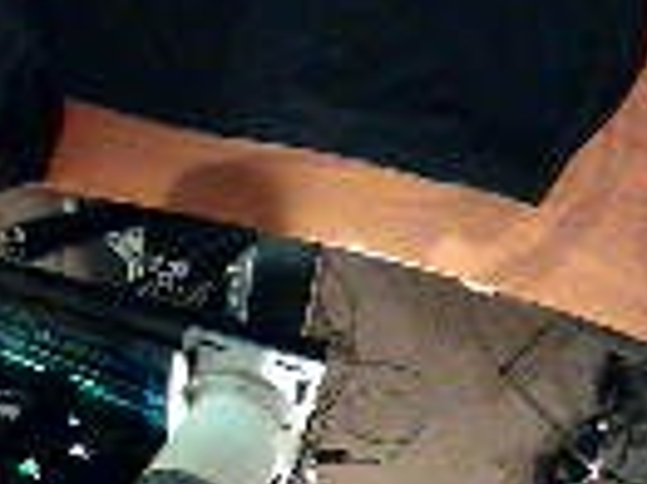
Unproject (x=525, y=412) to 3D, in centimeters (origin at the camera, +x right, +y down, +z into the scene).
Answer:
(65.3, 48.7, 105.4)

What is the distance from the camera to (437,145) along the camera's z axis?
216 millimetres

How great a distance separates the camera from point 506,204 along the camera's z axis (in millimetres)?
227

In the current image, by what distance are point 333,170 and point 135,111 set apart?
14.1cm

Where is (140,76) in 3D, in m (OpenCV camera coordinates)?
(-0.117, -0.118, 0.227)

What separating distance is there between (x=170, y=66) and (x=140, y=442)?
398 millimetres

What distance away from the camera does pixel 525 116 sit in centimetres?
21.3

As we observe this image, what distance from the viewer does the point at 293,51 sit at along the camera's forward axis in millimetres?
219

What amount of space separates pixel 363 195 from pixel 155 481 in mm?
229

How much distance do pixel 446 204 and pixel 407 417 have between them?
1.050 meters

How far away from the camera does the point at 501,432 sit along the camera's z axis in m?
1.075

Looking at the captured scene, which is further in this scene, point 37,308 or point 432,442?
point 432,442

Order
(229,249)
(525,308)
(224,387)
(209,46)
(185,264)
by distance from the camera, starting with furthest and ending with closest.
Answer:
1. (525,308)
2. (229,249)
3. (185,264)
4. (224,387)
5. (209,46)

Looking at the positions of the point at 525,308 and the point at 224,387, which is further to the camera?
the point at 525,308

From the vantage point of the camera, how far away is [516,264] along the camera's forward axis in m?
0.232

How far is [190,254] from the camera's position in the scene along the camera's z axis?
1.298 feet

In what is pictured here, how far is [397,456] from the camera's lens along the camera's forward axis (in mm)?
1134

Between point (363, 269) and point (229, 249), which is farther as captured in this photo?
point (363, 269)

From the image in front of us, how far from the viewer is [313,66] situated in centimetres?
22.0

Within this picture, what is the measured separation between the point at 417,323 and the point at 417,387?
0.205 m

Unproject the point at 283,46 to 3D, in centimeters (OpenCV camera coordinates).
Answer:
(-1.8, -11.9, 21.9)

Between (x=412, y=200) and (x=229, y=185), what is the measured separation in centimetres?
11.5

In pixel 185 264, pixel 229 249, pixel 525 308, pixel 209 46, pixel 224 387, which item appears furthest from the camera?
pixel 525 308
